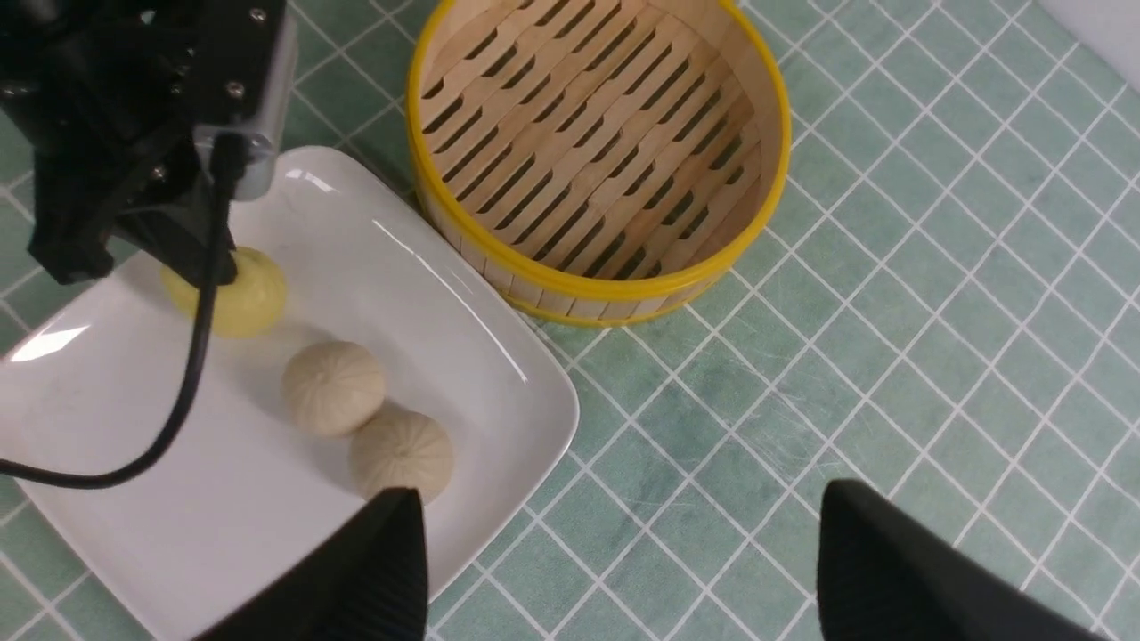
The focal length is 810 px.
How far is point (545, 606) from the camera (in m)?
0.443
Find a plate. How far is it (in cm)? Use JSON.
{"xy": [188, 537], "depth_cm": 42.0}
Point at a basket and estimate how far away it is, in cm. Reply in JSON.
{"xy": [599, 114], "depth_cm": 50.7}
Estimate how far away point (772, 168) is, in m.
0.473
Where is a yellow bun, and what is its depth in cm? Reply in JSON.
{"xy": [251, 299], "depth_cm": 42.9}
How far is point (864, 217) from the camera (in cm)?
54.9
